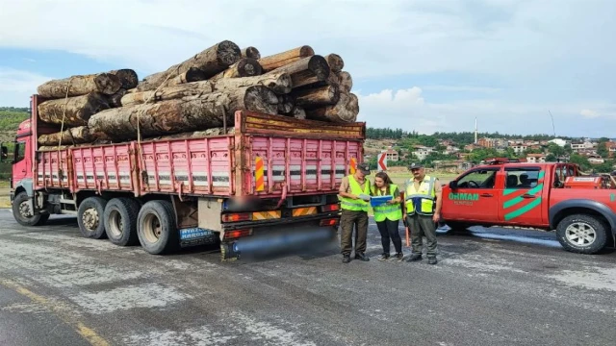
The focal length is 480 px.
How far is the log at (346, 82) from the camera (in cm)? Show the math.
Edges: (344, 70), (347, 92)
True size ≈ 38.1 cm
Apparent size = √((347 − 344)² + (92 − 70)²) = 22 px
Depth = focal length × true size / apparent size = 480 × 38.1 / 22 = 831.3 cm
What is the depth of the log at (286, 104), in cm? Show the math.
Edges: (286, 94), (286, 115)
True size ≈ 32.1 cm
Apparent size = 115 − 94 = 21 px
Depth = focal length × true size / apparent size = 480 × 32.1 / 21 = 733.7 cm
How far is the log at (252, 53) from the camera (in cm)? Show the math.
Edges: (241, 52), (261, 55)
True size ≈ 37.0 cm
Apparent size = √((261 − 241)² + (55 − 52)²) = 20 px
Depth = focal length × true size / apparent size = 480 × 37.0 / 20 = 888.0 cm
